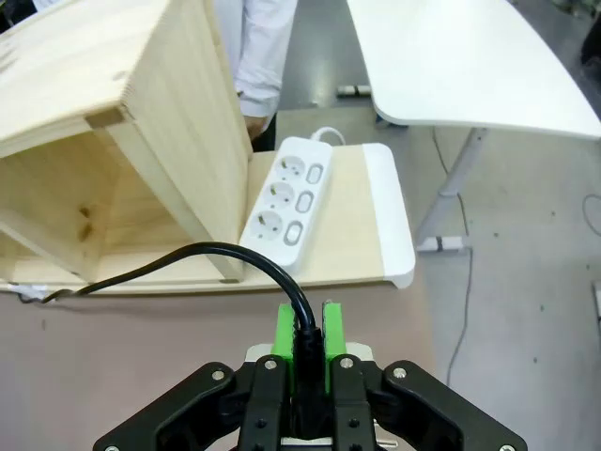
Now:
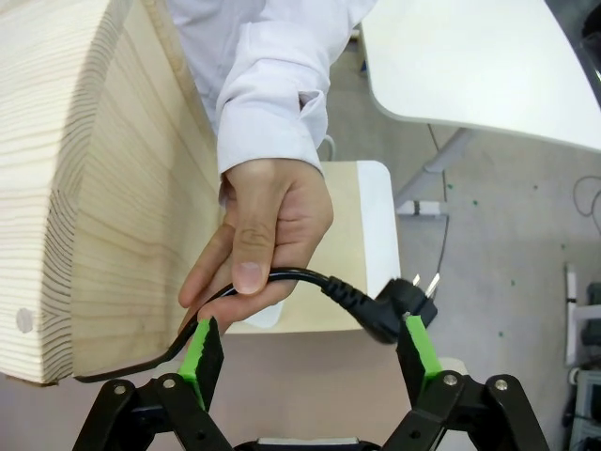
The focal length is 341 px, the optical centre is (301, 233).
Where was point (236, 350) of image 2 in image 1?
[262, 314]
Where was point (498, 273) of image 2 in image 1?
[526, 300]
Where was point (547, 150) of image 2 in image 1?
[560, 177]
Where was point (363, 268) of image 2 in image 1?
[377, 224]
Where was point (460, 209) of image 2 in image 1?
[482, 242]
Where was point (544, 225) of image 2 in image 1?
[566, 248]
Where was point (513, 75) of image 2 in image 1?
[500, 82]
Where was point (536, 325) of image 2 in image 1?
[570, 347]
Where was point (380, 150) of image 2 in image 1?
hidden
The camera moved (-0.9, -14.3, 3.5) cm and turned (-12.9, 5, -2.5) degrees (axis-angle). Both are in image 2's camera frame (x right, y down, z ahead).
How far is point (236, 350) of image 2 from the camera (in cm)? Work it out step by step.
Same point in image 1: (262, 314)
Lens distortion: too large to triangulate
Depth: about 40.2 cm
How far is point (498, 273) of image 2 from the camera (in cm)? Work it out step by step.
Same point in image 1: (526, 300)
Lens distortion: too large to triangulate
Depth: about 136.0 cm
